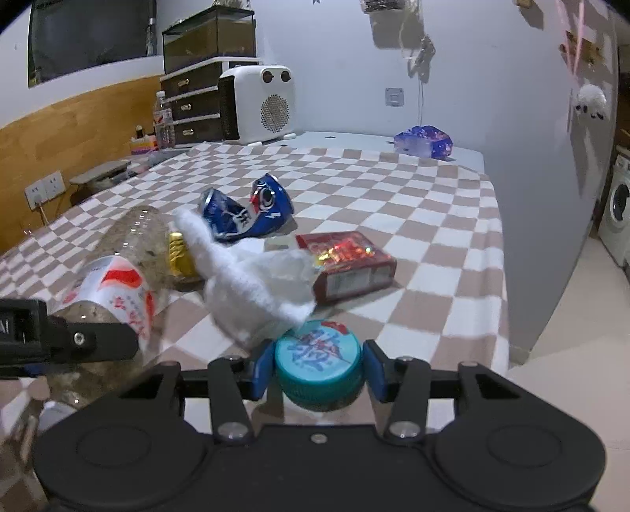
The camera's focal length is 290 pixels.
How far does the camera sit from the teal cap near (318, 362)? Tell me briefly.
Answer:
0.123 m, roughly.
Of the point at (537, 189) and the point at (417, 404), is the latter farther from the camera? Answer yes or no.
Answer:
No
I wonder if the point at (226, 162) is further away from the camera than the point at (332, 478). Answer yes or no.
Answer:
Yes
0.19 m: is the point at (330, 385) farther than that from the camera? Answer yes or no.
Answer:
No
